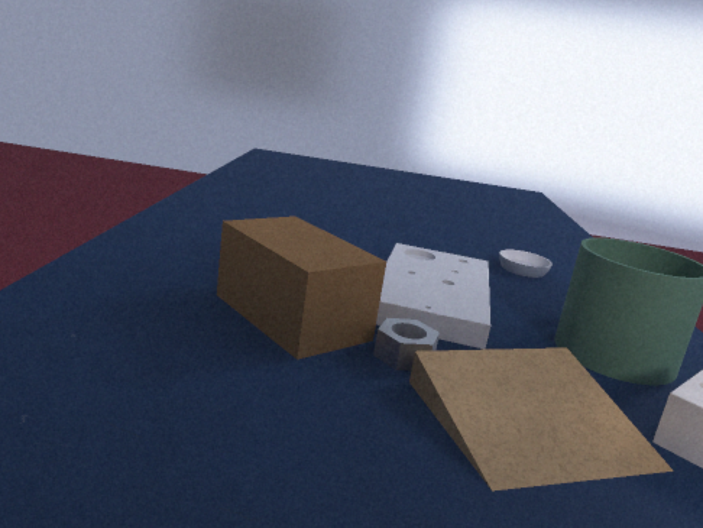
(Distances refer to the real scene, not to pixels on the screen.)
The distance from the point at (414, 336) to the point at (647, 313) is 160 mm.
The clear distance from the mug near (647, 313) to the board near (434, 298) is 56 mm.
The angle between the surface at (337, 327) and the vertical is 0 deg.
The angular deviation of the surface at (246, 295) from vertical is 0 deg.
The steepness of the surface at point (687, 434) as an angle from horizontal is 90 deg.
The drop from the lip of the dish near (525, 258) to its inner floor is 10 mm.
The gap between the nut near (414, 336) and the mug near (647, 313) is 113 mm.
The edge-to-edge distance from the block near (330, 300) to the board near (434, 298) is 14 mm.
